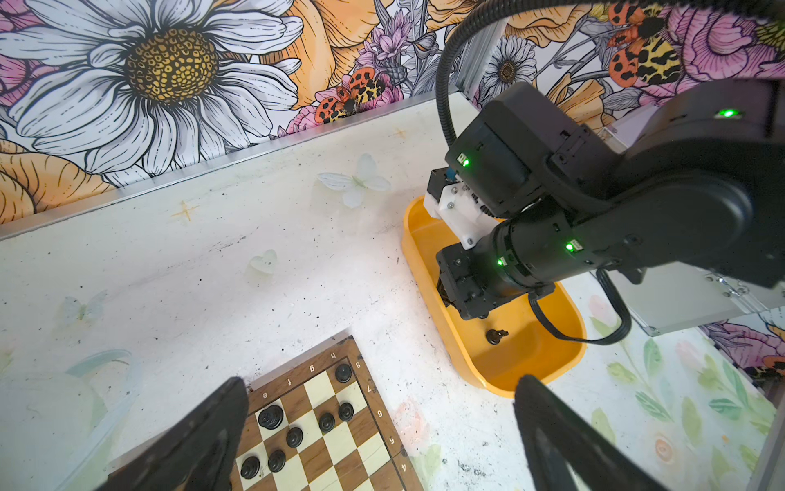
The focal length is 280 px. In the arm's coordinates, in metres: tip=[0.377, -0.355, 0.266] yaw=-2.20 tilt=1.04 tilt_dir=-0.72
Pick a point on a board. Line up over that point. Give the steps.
Board: at (355, 457)
Where the gripper would land: (348, 416)
Gap right in the image ≈ 0.009 m
Gap up in the image ≈ -0.033 m
Image right, in the arm's axes = (cos(yaw), sin(yaw)) = (cos(-2.20), sin(-2.20)) = (-0.589, -0.808)
Image up, in the arm's axes = (-sin(yaw), cos(yaw)) = (0.808, -0.589)
Move = gap right × image right + gap up × image up = 0.009 × (-0.589, -0.808) + (-0.033) × (0.808, -0.589) = (-0.032, 0.012) m
Target = tip + move = (0.377, -0.355) + (-0.032, 0.012) = (0.345, -0.343) m
Distance to move = √((-0.032)² + 0.012²) = 0.034 m
Lined up to begin with (within 0.02 m)? 0.034 ≥ 0.02, so no
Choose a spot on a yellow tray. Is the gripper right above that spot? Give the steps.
Yellow tray: at (530, 352)
Where the gripper would land: (348, 416)
Gap right in the image ≈ 0.233 m
Gap up in the image ≈ 0.064 m
Image right, in the arm's axes = (cos(yaw), sin(yaw)) = (cos(-2.20), sin(-2.20)) = (-0.589, -0.808)
Image up, in the arm's axes = (-sin(yaw), cos(yaw)) = (0.808, -0.589)
Move = gap right × image right + gap up × image up = 0.233 × (-0.589, -0.808) + 0.064 × (0.808, -0.589) = (-0.086, -0.226) m
Target = tip + move = (0.377, -0.355) + (-0.086, -0.226) = (0.291, -0.581) m
Distance to move = √((-0.086)² + (-0.226)²) = 0.242 m
Lined up (within 0.02 m)? 0.242 ≥ 0.02, so no
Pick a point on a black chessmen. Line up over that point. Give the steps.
Black chessmen: at (271, 416)
Where the gripper would land: (348, 416)
Gap right in the image ≈ -0.077 m
Gap up in the image ≈ 0.000 m
Image right, in the arm's axes = (cos(yaw), sin(yaw)) = (cos(-2.20), sin(-2.20)) = (-0.589, -0.808)
Image up, in the arm's axes = (-sin(yaw), cos(yaw)) = (0.808, -0.589)
Move = gap right × image right + gap up × image up = -0.077 × (-0.589, -0.808) + 0.000 × (0.808, -0.589) = (0.045, 0.062) m
Target = tip + move = (0.377, -0.355) + (0.045, 0.062) = (0.422, -0.293) m
Distance to move = √(0.045² + 0.062²) = 0.077 m
Lined up to begin with (within 0.02 m)? 0.077 ≥ 0.02, so no
